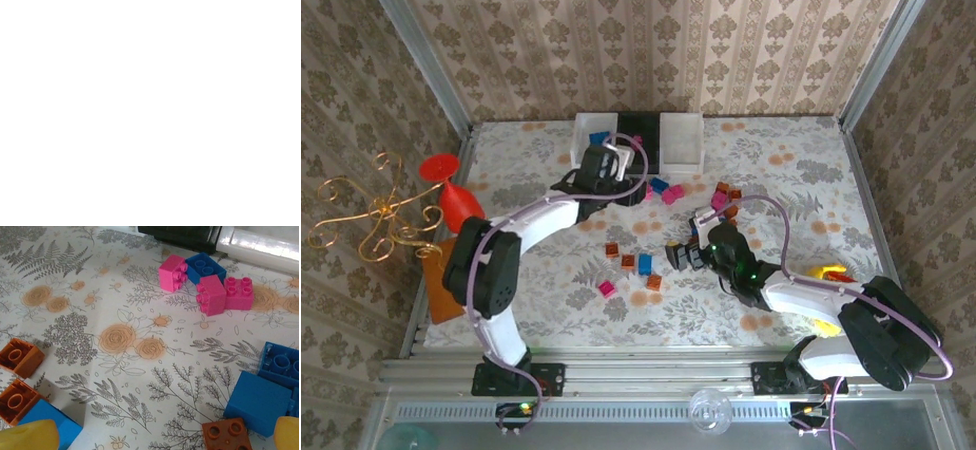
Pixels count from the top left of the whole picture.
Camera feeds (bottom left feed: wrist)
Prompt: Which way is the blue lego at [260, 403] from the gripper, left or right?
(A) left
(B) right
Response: B

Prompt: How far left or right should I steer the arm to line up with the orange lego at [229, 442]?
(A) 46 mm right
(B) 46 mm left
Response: A

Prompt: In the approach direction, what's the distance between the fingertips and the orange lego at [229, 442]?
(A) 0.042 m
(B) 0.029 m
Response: A

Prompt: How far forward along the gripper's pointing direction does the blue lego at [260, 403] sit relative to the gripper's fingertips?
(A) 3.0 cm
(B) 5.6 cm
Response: B

